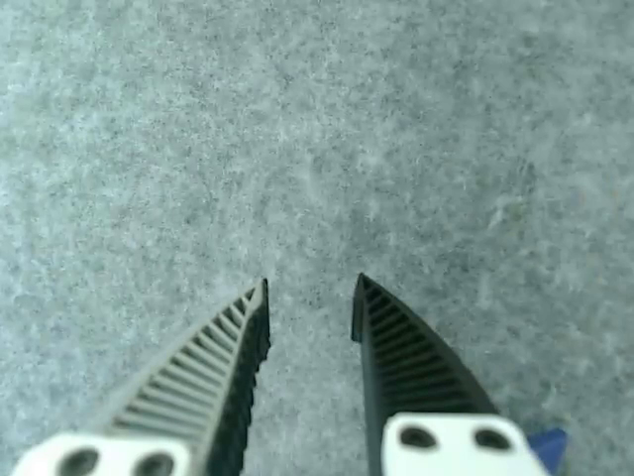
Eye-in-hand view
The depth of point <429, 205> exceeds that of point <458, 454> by 10 cm.
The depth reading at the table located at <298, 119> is 17 cm.
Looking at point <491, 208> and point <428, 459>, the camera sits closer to point <428, 459>.
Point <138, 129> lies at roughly 17 cm from the camera.
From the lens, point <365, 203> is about 17 cm away.
